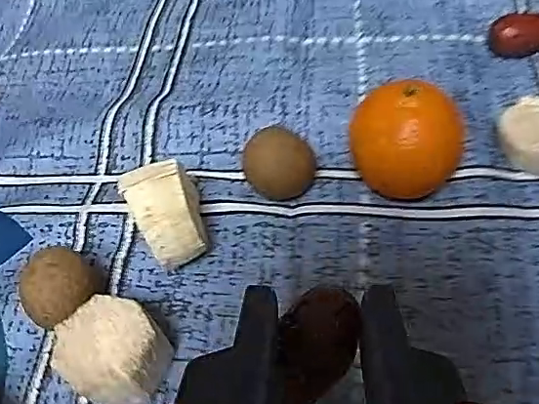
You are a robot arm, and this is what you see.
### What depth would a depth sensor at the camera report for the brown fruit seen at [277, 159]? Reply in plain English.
Along the camera's viewing axis, the brown fruit seen at [277, 159] is 17.2 cm out.

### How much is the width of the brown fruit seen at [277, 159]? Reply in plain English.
The brown fruit seen at [277, 159] measures 2.2 cm across.

